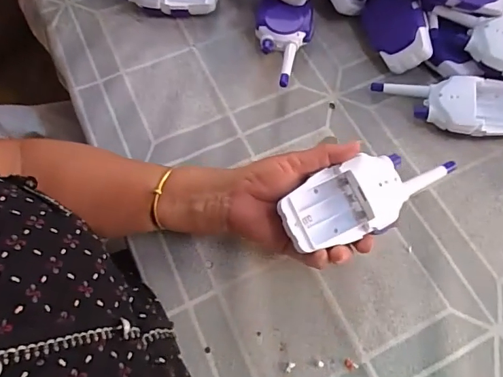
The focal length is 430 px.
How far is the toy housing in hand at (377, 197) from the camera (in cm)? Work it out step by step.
Edge pixels: (287, 235), (455, 163)
True size ≈ 15.3 cm
Size in the image = √((455 − 287)² + (235 − 163)²) = 183 px
Distance = focal length × true size / size in the image = 430 × 15.3 / 183 = 36.0 cm
